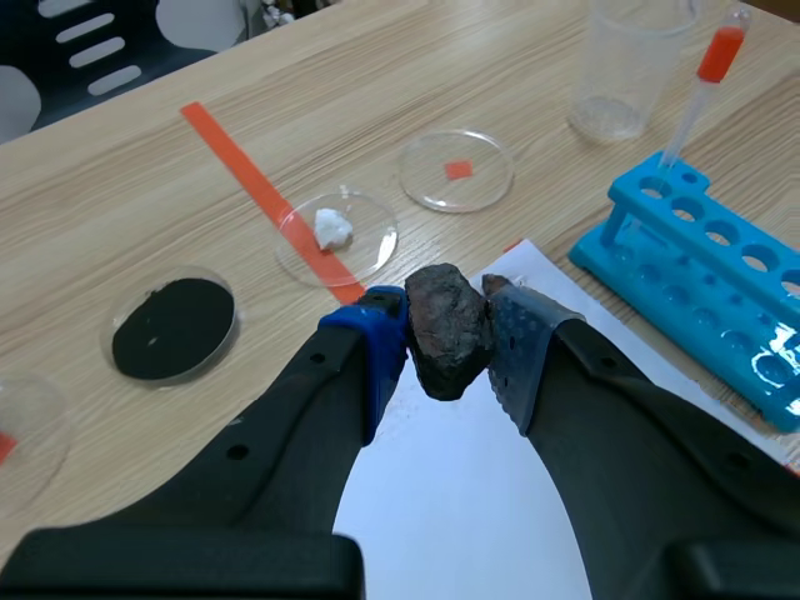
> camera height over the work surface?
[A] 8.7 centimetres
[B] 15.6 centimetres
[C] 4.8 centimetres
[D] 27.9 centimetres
[D] 27.9 centimetres
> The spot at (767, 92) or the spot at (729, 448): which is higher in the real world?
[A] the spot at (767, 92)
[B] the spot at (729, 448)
[B] the spot at (729, 448)
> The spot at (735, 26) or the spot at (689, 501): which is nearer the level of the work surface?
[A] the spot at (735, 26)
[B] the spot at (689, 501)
[A] the spot at (735, 26)
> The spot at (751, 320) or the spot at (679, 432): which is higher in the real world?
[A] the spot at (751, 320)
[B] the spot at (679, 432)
[B] the spot at (679, 432)
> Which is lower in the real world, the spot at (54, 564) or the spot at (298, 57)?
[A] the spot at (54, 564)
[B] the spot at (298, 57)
[B] the spot at (298, 57)
